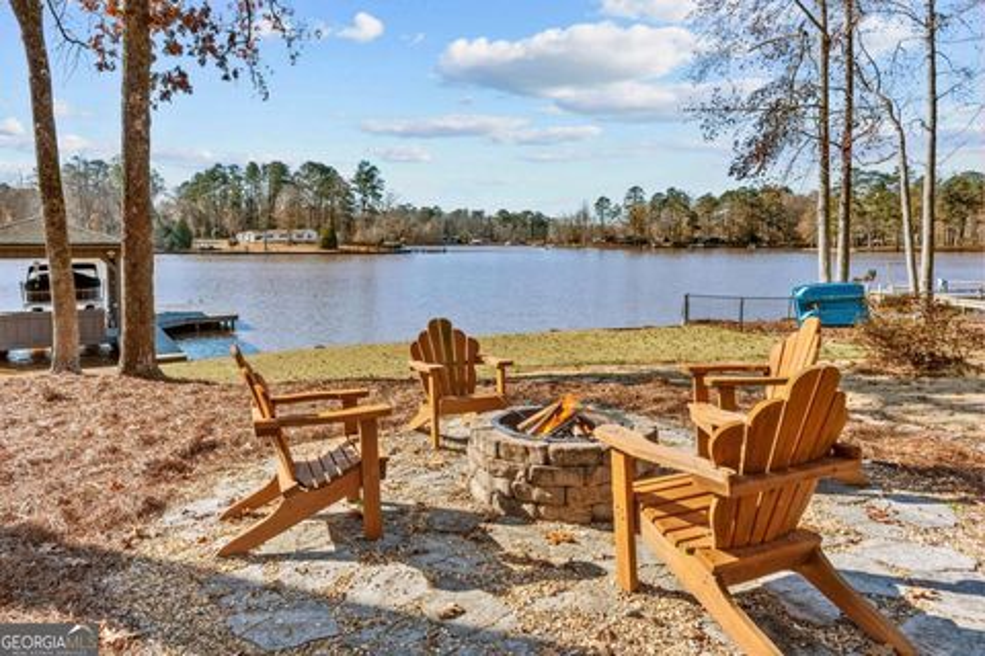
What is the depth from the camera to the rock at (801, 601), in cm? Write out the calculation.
Edges: (774, 576), (829, 624)
Actual size across the view ≈ 27.5 cm
Size in pixels = √((829 − 774)² + (624 − 576)²) = 73 px
Focal length ≈ 700 px
Depth = focal length × actual size / size in pixels = 700 × 27.5 / 73 = 263.7 cm
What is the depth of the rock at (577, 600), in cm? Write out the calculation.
Edges: (536, 599), (619, 603)
Actual size across the view ≈ 31.4 cm
Size in pixels = √((619 − 536)² + (603 − 599)²) = 83 px
Depth = focal length × actual size / size in pixels = 700 × 31.4 / 83 = 264.8 cm
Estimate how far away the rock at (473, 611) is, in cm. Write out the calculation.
Edges: (421, 606), (512, 614)
Actual size across the view ≈ 33.9 cm
Size in pixels = √((512 − 421)² + (614 − 606)²) = 91 px
Depth = focal length × actual size / size in pixels = 700 × 33.9 / 91 = 260.8 cm
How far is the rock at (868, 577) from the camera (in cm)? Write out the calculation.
Edges: (826, 554), (901, 594)
Actual size across the view ≈ 35.1 cm
Size in pixels = √((901 − 826)² + (594 − 554)²) = 85 px
Depth = focal length × actual size / size in pixels = 700 × 35.1 / 85 = 289.1 cm
